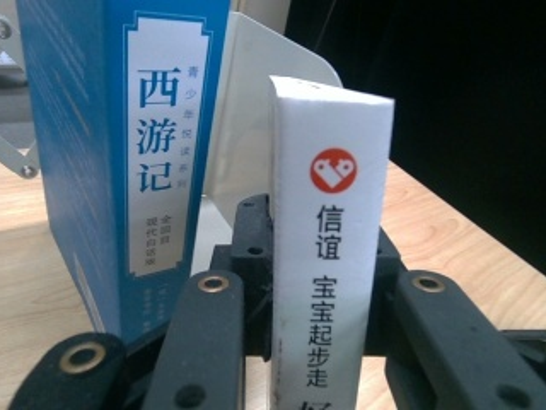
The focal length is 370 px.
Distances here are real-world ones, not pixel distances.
Between the spot at (33,134) and the spot at (34,299), the distance is 1.452 m.
From the camera's viewpoint, the closer of the spot at (476,137) and the spot at (309,385) is the spot at (309,385).
Given the spot at (33,134) and the spot at (11,233), the farther one from the lens is the spot at (33,134).
When the spot at (139,36) and the spot at (34,299) are compared by camera distance, the farther is the spot at (34,299).
The photo places the spot at (220,31) at a depth of 0.092 m.
The 3D distance between the spot at (11,233) and the spot at (220,31) comes to 0.268 m.
As the crow flies, the spot at (309,385) to the spot at (139,36) is 0.086 m.
